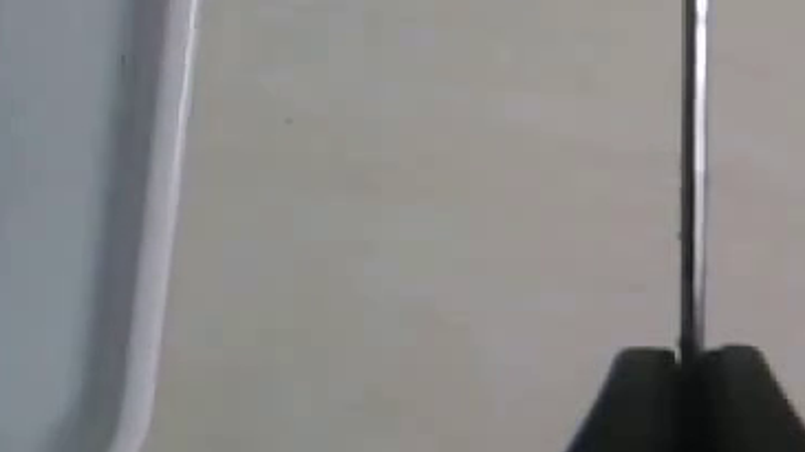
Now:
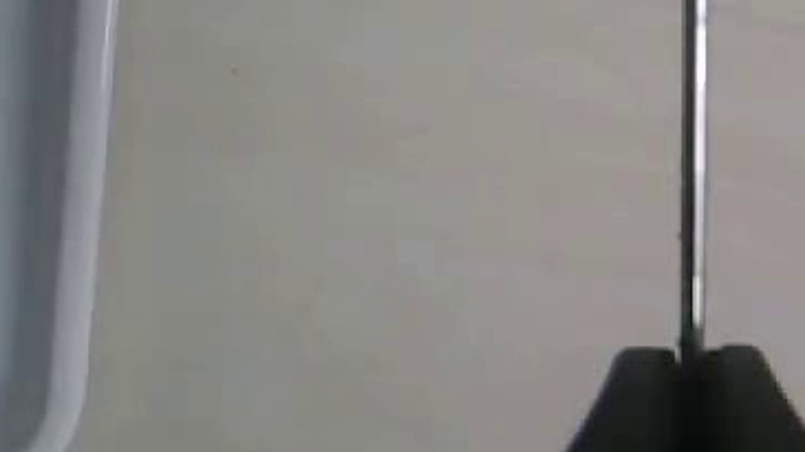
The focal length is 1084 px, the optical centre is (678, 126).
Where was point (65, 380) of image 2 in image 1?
[135, 399]
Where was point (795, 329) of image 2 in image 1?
[791, 339]
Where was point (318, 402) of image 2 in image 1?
[362, 417]
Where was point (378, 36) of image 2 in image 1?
[419, 82]
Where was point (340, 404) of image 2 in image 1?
[382, 419]
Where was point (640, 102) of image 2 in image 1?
[648, 135]
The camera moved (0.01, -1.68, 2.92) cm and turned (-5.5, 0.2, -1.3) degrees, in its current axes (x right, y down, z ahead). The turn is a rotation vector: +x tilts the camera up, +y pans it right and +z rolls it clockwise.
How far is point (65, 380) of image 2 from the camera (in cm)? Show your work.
Match in image 1: (135, 399)
Lens distortion: small
Corrected for the turn = (135, 399) rotated by (5.5, -0.2, 1.3) degrees = (136, 279)
Disparity in y = 279 - 380 = -101 px
Pixels from centre = 279 - 126 = 153 px
Depth = (focal length * move down - pixels from centre * move ahead) / disparity = (1084 * (-1.68) - 153 * 2.92) / (-101) = (-1821.12 - 446.76) / (-101) = -2267.88 / (-101) = 22.5 cm
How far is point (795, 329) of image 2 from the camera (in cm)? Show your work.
Match in image 1: (791, 339)
Lens distortion: small
Corrected for the turn = (791, 339) rotated by (5.5, -0.2, 1.3) degrees = (782, 235)
Disparity in y = 235 - 329 = -94 px
Pixels from centre = 235 - 126 = 109 px
Depth = (focal length * move down - pixels from centre * move ahead) / disparity = (1084 * (-1.68) - 109 * 2.92) / (-94) = (-1821.12 - 318.28) / (-94) = -2139.4 / (-94) = 22.8 cm
